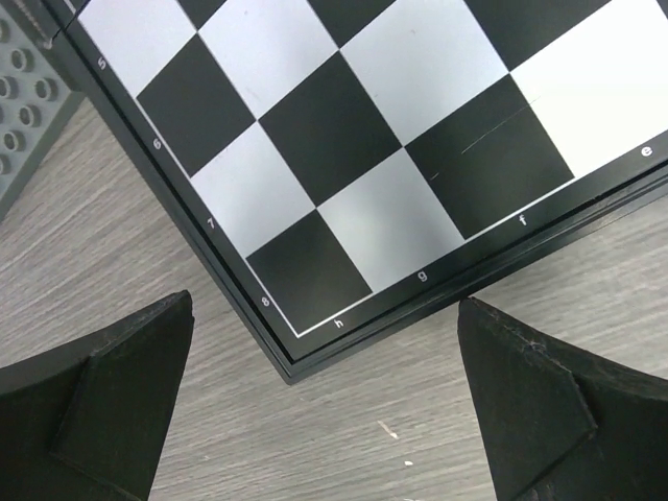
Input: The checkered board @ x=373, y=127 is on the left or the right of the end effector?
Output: right
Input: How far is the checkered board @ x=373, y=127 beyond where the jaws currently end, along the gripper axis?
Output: about 0.038m
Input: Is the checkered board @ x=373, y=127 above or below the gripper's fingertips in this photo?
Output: above
